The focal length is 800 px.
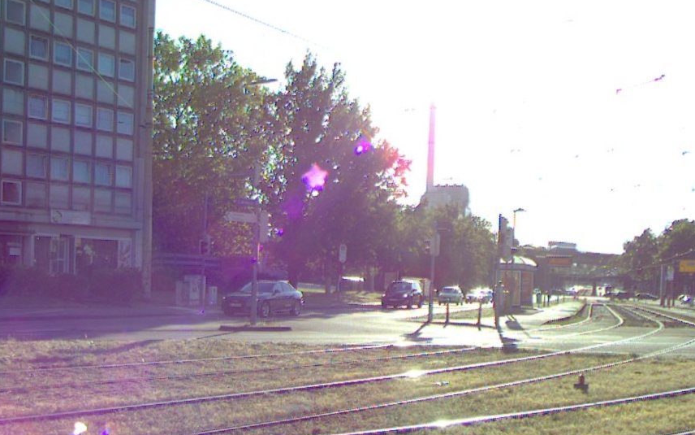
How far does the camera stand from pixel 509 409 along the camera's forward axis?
361 inches

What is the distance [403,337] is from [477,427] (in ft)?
33.3

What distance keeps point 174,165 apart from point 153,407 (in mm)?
52771

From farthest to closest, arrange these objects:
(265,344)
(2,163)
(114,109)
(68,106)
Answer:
(114,109) > (68,106) > (2,163) > (265,344)

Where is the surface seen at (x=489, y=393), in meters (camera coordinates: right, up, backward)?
(1.75, -2.13, -10.32)

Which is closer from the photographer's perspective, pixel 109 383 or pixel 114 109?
pixel 109 383

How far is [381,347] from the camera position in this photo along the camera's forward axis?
15758mm

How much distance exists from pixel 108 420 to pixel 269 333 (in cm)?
1060

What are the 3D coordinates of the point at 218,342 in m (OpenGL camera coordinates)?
(-2.42, -2.24, -14.72)

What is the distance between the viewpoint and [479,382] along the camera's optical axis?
11.1 m

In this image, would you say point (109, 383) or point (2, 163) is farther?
point (2, 163)

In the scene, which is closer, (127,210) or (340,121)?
(127,210)

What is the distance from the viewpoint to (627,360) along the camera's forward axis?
51.1 ft

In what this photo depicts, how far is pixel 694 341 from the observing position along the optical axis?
829 inches

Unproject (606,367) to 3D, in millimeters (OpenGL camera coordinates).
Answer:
(4296, -2441, -14163)

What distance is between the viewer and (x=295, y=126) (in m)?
55.3

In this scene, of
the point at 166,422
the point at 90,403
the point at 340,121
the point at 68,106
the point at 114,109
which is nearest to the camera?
the point at 166,422

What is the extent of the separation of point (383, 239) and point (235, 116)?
13.8 metres

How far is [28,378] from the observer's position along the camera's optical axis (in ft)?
30.1

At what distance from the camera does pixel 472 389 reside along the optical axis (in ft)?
34.5

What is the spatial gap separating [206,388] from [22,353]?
3.89 m

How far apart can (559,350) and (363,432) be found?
1027 cm

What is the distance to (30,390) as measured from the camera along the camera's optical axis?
838 centimetres
